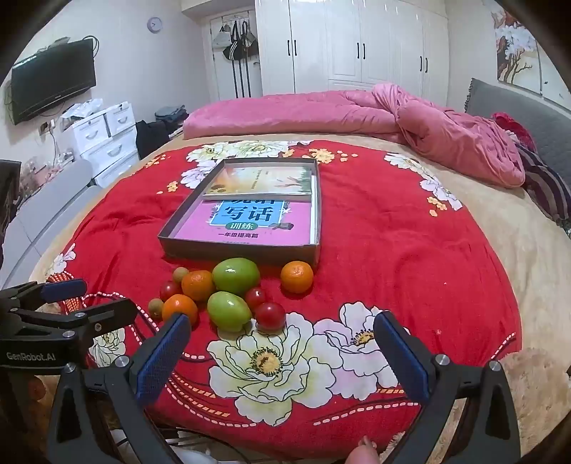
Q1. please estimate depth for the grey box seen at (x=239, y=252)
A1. 26.8 cm.

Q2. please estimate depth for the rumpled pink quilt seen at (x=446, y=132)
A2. 46.3 cm.

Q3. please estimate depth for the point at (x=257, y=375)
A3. 18.4 cm.

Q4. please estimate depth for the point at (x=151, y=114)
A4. 171.1 cm.

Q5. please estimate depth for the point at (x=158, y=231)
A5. 34.7 cm.

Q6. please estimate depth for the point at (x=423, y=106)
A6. 48.4 cm.

